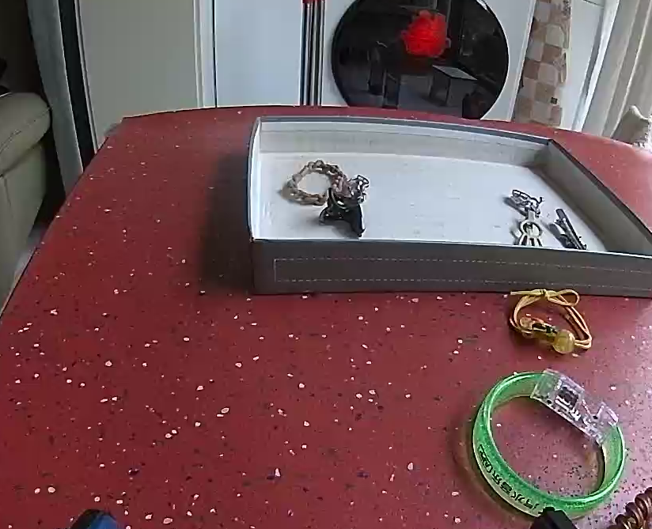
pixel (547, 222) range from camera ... 36.6 centimeters
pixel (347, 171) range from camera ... 40.9 centimeters
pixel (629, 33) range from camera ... 105.4 centimeters
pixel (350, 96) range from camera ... 132.5 centimeters
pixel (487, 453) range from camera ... 18.3 centimeters
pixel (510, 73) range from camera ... 129.5 centimeters
